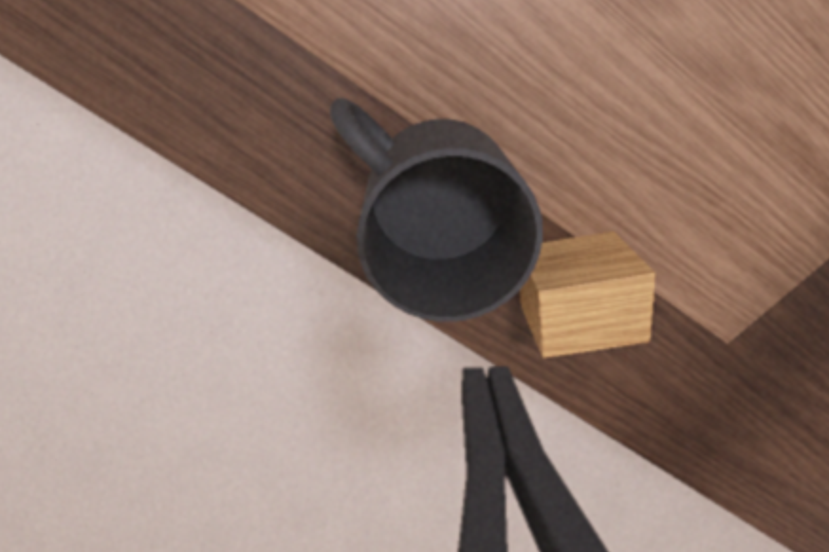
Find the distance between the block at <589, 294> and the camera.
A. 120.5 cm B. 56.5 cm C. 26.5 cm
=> C
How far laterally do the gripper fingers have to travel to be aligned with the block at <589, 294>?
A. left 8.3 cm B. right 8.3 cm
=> B
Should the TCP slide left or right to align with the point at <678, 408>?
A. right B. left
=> A
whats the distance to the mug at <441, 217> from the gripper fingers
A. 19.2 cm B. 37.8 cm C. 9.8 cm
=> A
